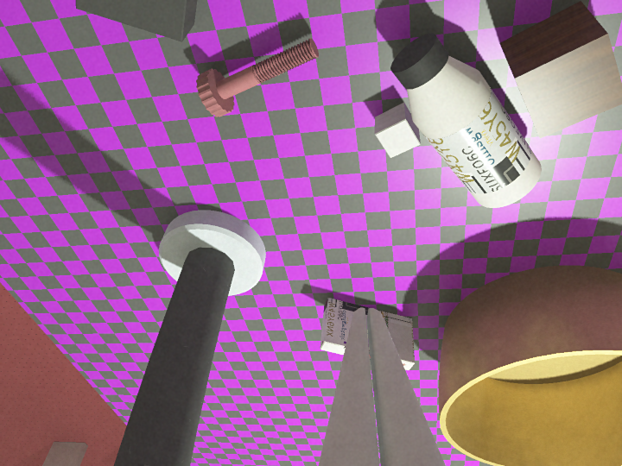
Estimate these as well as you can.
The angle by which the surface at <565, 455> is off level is 86 deg.
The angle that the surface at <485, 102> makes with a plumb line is 36 deg.
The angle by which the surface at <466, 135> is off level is 4 deg.
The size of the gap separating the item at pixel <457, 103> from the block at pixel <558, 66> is 1 centimetre.
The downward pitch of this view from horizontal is 46 deg.
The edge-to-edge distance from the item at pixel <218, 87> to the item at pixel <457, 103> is 4 centimetres.
